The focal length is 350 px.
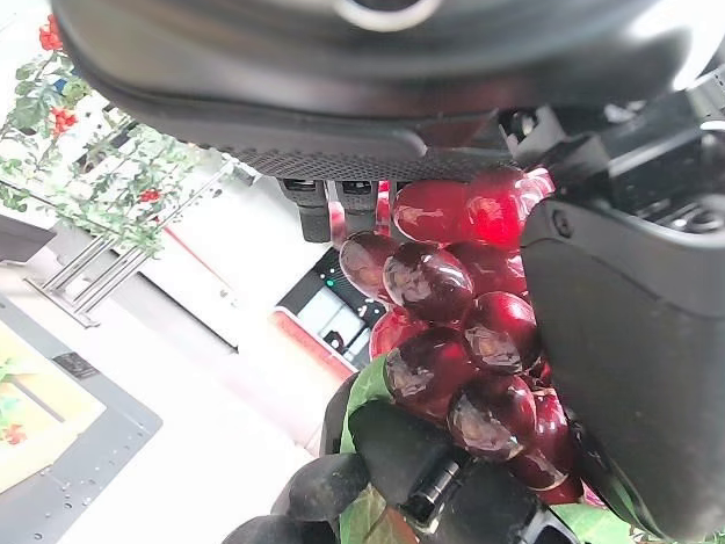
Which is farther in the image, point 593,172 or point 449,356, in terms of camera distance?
point 449,356

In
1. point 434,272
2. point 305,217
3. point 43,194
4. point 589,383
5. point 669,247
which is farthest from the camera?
point 43,194

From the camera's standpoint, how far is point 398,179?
94 mm

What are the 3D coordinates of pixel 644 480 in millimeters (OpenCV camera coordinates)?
(58, 43, 69)

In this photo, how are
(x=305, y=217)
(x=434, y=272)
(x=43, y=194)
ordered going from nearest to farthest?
(x=434, y=272) → (x=305, y=217) → (x=43, y=194)

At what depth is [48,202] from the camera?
1.26 meters

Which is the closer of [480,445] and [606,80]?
[606,80]

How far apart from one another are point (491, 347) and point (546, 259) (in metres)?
0.03

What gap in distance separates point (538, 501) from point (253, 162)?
0.329 ft

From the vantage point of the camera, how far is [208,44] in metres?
0.05

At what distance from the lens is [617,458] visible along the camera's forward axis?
0.240ft

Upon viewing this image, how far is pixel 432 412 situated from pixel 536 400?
0.089 feet

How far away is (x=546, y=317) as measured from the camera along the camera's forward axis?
6.8 cm

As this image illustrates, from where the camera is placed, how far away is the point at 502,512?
7.7cm

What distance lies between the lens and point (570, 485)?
89 millimetres

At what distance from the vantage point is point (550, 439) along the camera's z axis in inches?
3.39

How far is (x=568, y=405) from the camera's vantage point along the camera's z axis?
8.0cm

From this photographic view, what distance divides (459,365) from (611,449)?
3.6cm

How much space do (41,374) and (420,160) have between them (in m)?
0.87

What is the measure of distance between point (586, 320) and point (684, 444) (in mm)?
27

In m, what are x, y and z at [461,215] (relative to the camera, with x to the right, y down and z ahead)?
(0.028, -0.016, 0.099)

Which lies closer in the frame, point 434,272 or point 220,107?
point 220,107

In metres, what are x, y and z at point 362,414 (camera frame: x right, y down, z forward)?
(0.000, 0.042, 0.102)
